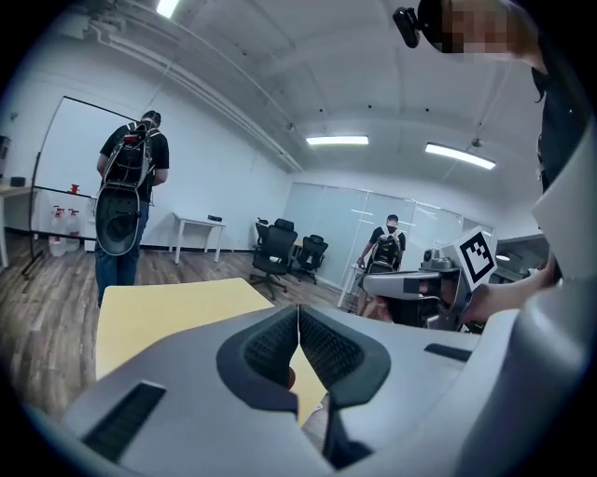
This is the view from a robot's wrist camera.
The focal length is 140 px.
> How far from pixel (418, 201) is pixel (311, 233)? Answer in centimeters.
About 300 cm.
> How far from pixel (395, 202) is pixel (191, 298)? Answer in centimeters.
About 406 cm.
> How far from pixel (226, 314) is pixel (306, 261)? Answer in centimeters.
About 284 cm.
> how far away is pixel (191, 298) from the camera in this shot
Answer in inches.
Roughly 18 in.
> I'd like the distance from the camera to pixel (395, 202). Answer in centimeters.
Pixel (395, 202) sits about 308 cm away.
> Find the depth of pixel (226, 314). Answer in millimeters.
It's 450 mm away.
